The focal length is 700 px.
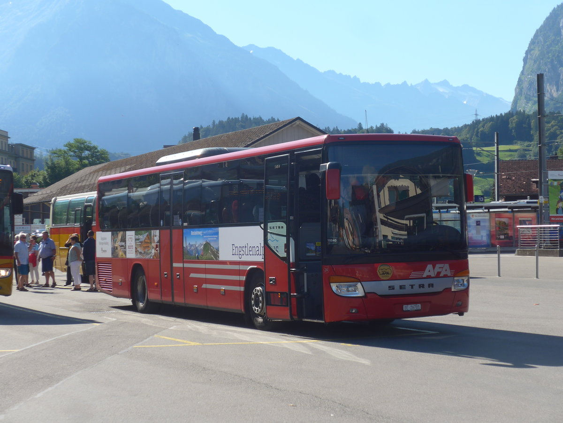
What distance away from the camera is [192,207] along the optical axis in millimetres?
13750

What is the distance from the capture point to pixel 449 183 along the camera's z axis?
1052 cm

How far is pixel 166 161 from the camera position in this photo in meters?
15.4

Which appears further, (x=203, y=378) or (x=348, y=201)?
(x=348, y=201)

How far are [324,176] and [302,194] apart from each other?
2.32ft

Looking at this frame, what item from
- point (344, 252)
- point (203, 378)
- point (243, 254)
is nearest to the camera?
point (203, 378)

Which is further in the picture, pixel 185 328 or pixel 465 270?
pixel 185 328

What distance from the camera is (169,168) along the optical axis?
48.4ft

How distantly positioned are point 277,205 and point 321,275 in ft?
4.98

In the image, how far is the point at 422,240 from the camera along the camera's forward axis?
33.6ft

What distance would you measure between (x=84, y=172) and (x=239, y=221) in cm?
6795

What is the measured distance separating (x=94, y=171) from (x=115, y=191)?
56.3 m

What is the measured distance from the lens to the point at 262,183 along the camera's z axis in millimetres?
11594

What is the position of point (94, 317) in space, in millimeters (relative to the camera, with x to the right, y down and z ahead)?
(-4007, 2252, 14969)

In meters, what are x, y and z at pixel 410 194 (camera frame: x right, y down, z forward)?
(1.88, -0.25, 10.21)

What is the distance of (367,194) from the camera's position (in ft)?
32.9

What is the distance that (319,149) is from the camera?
1029cm

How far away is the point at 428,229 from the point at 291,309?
2392mm

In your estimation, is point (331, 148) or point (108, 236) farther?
point (108, 236)

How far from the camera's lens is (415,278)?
10.2 metres

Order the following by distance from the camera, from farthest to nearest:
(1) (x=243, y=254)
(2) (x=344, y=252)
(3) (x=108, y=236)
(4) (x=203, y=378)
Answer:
1. (3) (x=108, y=236)
2. (1) (x=243, y=254)
3. (2) (x=344, y=252)
4. (4) (x=203, y=378)

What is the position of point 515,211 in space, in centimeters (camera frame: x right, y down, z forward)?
(1495, -1, 4475)

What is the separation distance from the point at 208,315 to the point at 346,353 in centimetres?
664
